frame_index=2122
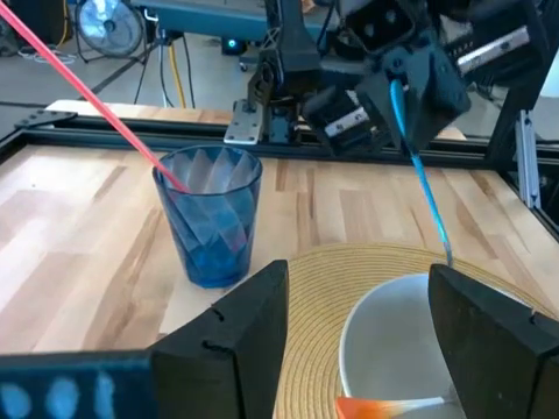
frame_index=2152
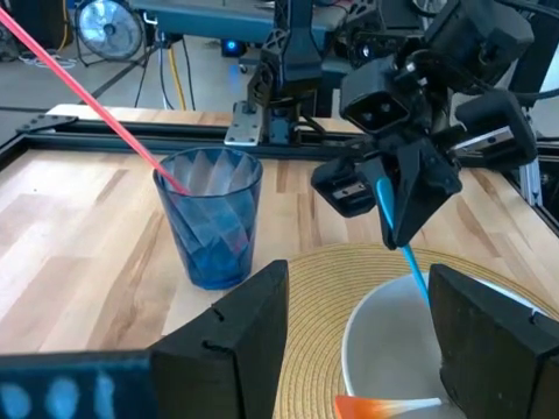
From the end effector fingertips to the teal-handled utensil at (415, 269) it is 21 cm.
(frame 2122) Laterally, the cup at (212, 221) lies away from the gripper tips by 11 cm to the left.
